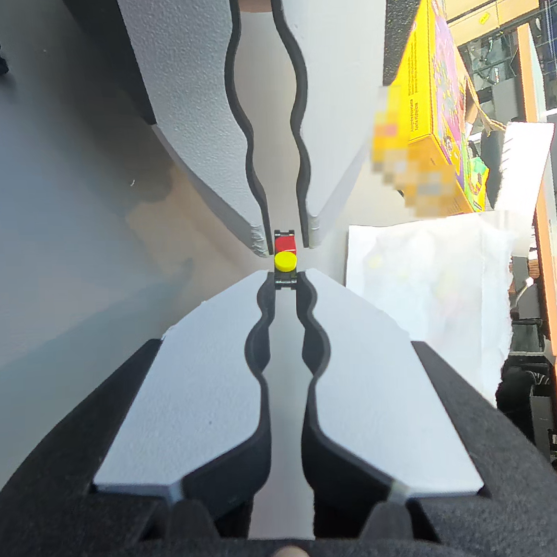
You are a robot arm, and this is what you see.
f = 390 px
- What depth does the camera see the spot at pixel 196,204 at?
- 15.9 cm
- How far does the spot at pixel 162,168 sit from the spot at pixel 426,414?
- 12.4 cm
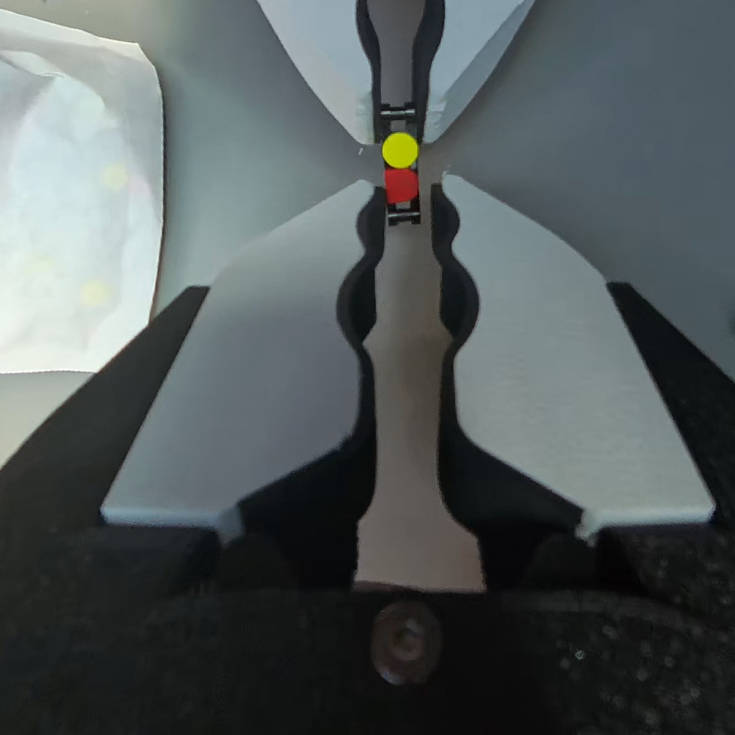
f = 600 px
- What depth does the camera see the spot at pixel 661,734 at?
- 5.1 cm
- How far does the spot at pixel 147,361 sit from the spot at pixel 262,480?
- 2.6 cm
